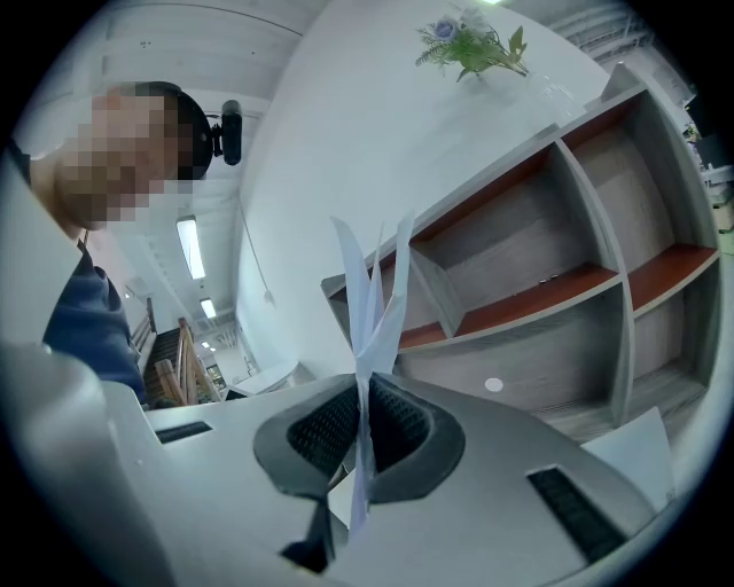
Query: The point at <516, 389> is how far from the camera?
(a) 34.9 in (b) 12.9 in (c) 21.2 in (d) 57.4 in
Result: (b)
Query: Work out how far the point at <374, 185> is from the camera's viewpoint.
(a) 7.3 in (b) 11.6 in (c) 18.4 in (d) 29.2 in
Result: (c)
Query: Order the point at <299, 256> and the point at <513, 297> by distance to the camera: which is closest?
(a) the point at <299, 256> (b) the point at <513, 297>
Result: (b)
